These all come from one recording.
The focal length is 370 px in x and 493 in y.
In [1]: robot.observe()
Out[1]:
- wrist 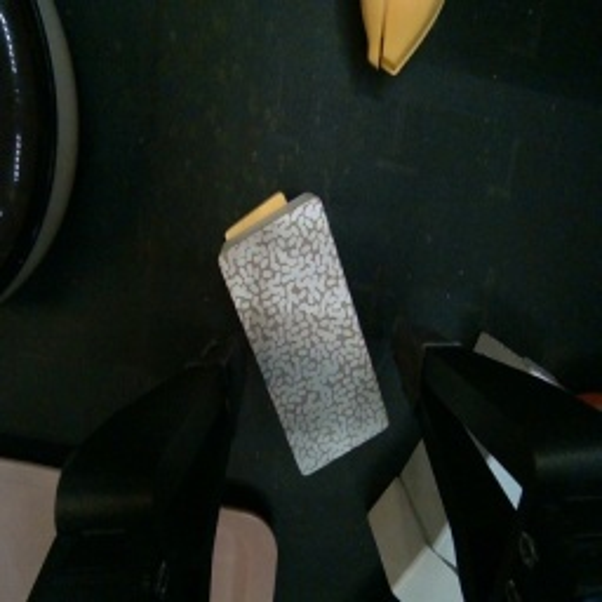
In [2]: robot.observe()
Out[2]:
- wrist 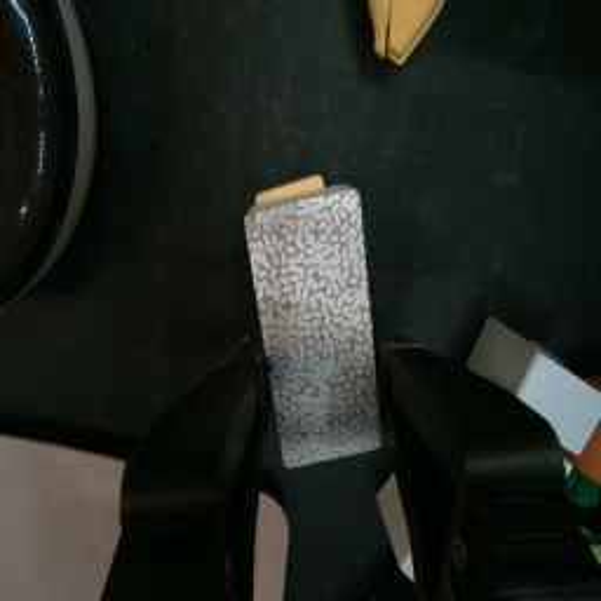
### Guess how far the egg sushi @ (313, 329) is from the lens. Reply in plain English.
The egg sushi @ (313, 329) is at a depth of 120mm.

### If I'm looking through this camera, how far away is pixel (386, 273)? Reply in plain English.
From the viewpoint of this photo, pixel (386, 273) is 171mm away.

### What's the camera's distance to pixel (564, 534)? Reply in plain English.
Looking through the camera, pixel (564, 534) is about 68mm away.

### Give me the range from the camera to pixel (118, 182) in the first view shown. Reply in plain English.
Along the camera's viewing axis, pixel (118, 182) in the first view shown is 147mm out.

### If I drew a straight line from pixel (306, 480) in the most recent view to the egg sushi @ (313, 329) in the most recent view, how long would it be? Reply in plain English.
Pixel (306, 480) in the most recent view and the egg sushi @ (313, 329) in the most recent view are 88mm apart.

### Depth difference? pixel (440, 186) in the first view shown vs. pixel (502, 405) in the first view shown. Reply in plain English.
The distance from the camera to pixel (440, 186) in the first view shown exceeds that to pixel (502, 405) in the first view shown by 81mm.

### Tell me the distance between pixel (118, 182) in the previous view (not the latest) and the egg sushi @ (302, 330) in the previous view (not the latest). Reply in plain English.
A straight line from pixel (118, 182) in the previous view (not the latest) to the egg sushi @ (302, 330) in the previous view (not the latest) would be 87mm long.

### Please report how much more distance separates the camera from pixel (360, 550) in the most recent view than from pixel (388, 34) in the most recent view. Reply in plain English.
Along the optical axis, pixel (360, 550) in the most recent view is offset behind pixel (388, 34) in the most recent view by 57mm.

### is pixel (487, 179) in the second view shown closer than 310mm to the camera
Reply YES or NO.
YES

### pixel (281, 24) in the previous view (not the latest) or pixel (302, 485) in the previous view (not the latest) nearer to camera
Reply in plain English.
Out of pixel (281, 24) in the previous view (not the latest) and pixel (302, 485) in the previous view (not the latest), closest to the camera is pixel (281, 24) in the previous view (not the latest).

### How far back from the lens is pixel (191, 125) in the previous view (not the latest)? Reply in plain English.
The camera sees pixel (191, 125) in the previous view (not the latest) at a depth of 147mm.

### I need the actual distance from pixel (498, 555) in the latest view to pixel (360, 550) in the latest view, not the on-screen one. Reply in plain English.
As the crow flies, pixel (498, 555) in the latest view to pixel (360, 550) in the latest view is 145mm.

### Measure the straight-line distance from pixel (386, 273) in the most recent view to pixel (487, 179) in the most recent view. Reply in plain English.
The distance separating pixel (386, 273) in the most recent view and pixel (487, 179) in the most recent view is roughly 57mm.

